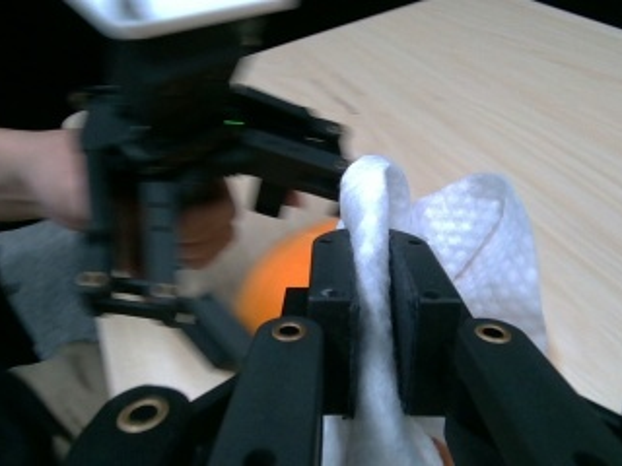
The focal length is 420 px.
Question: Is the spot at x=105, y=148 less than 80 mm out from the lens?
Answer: No.

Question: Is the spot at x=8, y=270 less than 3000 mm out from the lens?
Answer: Yes.

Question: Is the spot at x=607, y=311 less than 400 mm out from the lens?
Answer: Yes.

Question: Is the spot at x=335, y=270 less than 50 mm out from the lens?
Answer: No.

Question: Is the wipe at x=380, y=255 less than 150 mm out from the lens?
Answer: Yes.

